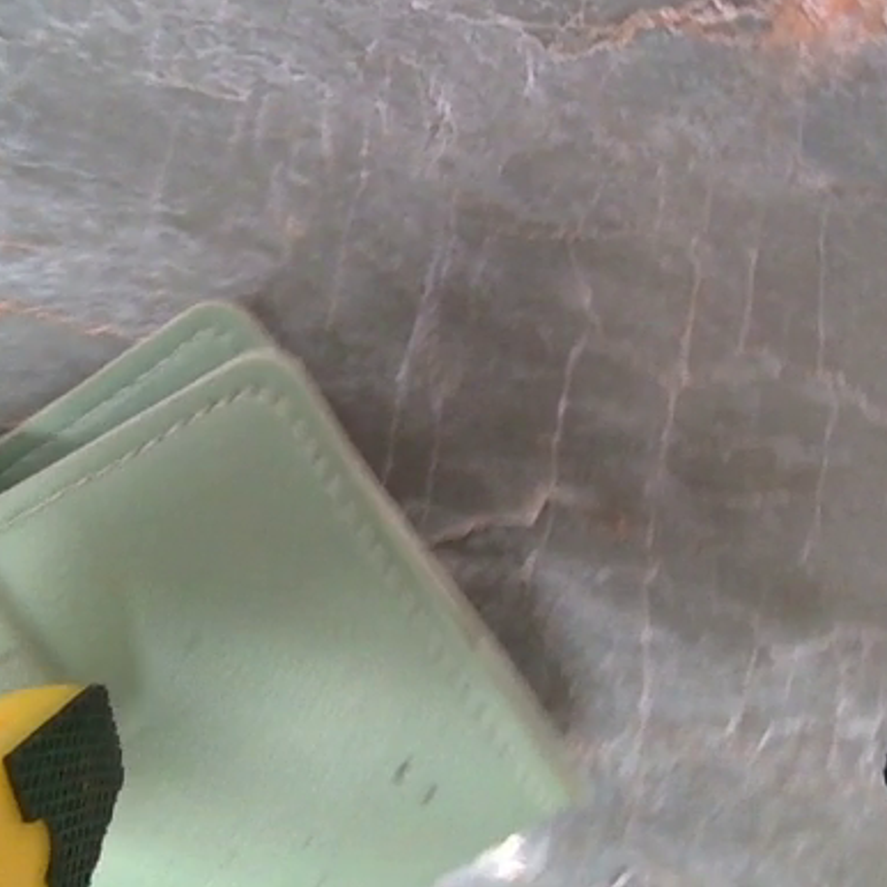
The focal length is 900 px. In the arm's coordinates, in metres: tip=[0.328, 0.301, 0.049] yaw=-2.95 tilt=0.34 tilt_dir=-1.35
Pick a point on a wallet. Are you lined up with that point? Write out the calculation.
Wallet: at (180, 538)
Spot straight below the gripper: (502, 699)
Error right in the picture ≈ -0.034 m
Error up in the picture ≈ 0.019 m
Picture right, in the arm's axes = (cos(yaw), sin(yaw)) = (cos(-2.95), sin(-2.95)) = (-0.982, -0.190)
Picture up, in the arm's axes = (-sin(yaw), cos(yaw)) = (0.190, -0.982)
Move = error right × picture right + error up × picture up = -0.034 × (-0.982, -0.190) + 0.019 × (0.190, -0.982) = (0.037, -0.012) m
Goal = tip + move = (0.328, 0.301) + (0.037, -0.012) = (0.365, 0.289) m
Distance to move = √(0.037² + (-0.012)²) = 0.039 m
Lined up (within 0.02 m)? 0.039 ≥ 0.02, so no
